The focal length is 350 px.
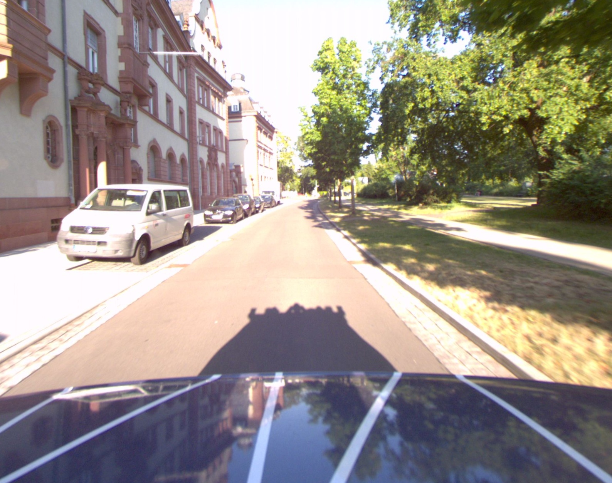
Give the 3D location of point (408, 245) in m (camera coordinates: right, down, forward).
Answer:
(3.97, 0.08, 14.44)

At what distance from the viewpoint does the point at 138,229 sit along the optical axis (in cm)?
798

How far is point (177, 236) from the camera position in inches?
408

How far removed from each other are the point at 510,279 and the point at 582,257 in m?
3.50

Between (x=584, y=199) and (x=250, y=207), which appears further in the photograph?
(x=250, y=207)

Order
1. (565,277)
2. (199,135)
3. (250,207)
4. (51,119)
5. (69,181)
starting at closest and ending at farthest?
(565,277)
(51,119)
(69,181)
(250,207)
(199,135)

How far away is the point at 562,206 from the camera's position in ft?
39.4

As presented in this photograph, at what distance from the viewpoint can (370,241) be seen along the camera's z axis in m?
16.2

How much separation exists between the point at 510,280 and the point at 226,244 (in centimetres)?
851

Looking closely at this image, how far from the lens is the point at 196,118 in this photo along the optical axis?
105 ft

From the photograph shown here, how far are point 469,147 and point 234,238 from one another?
44.7 feet

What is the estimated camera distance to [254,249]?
435 inches

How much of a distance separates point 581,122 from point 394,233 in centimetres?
860

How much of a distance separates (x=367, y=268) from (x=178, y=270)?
5.46 m

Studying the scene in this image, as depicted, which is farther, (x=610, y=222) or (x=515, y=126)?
(x=515, y=126)

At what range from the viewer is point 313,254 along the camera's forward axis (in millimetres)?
13881

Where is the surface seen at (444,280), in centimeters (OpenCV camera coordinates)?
(331, 89, 903)

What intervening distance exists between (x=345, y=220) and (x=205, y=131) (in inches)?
698

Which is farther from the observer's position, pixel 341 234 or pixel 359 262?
pixel 341 234

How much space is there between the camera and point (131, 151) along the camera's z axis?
1803 cm

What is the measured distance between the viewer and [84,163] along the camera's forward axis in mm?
12650

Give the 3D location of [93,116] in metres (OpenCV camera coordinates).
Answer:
(-8.53, -4.97, 12.89)

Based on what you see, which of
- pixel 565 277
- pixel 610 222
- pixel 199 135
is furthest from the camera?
pixel 199 135
